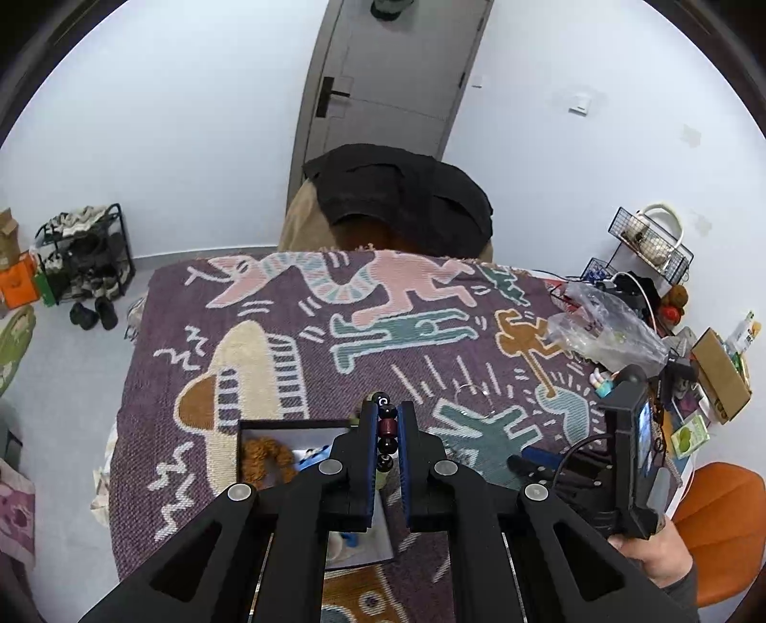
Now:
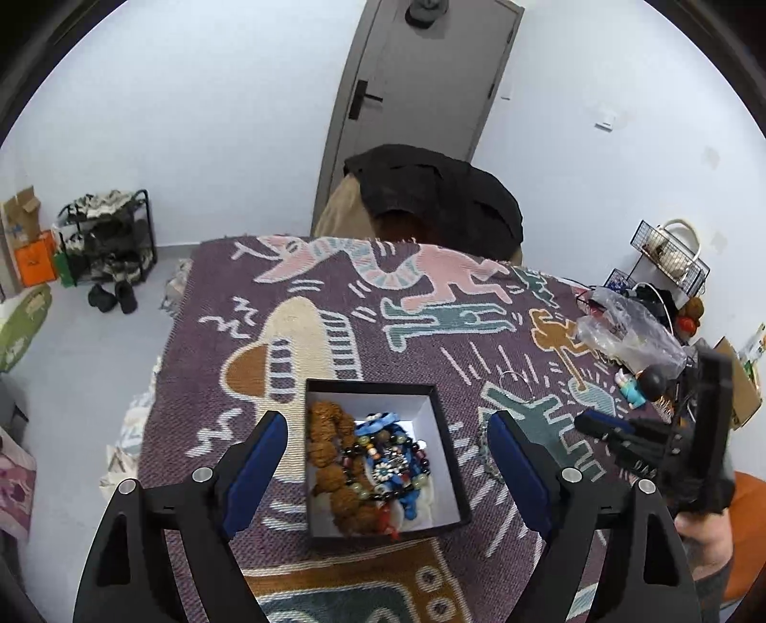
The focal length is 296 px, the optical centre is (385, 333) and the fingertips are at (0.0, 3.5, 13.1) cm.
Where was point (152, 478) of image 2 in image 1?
[120, 512]
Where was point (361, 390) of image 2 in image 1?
[295, 426]
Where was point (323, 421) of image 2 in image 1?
[254, 461]
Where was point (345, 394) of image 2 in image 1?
[279, 430]
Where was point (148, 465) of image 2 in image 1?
[116, 499]
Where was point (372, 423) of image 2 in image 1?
[313, 456]
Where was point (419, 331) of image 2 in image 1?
[369, 348]
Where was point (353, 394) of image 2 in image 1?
[287, 430]
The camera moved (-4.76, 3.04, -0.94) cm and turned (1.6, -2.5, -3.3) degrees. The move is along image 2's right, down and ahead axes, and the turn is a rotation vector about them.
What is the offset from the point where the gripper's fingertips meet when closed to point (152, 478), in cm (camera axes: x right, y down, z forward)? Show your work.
Same point in image 1: (120, 512)
Lens distortion: too large to triangulate
Estimated depth ≈ 14.7 cm
Right of the camera ≈ -17.4 cm
Down from the camera ≈ 10.8 cm
Offset = (right, down, depth) - fingertips = (-17.4, 10.8, 14.7) - (0.0, 3.5, 13.1) = (-17.4, 7.3, 1.6) cm
If I closed now, would that point be between the fingertips? no
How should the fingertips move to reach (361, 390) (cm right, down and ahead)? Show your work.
Same point in image 1: (295, 426)
Lens distortion: too large to triangulate
Estimated depth ≈ 22.3 cm
Right of the camera = (x - centre x) * depth / focal length = (361 - 385) * 22.3 / 296 = -1.8 cm
Down from the camera = (y - centre y) * depth / focal length = (390 - 333) * 22.3 / 296 = 4.3 cm
Offset = (right, down, depth) - fingertips = (-1.8, 4.3, 22.3) - (0.0, 3.5, 13.1) = (-1.8, 0.8, 9.2) cm
If I closed now, would that point be between the fingertips? no
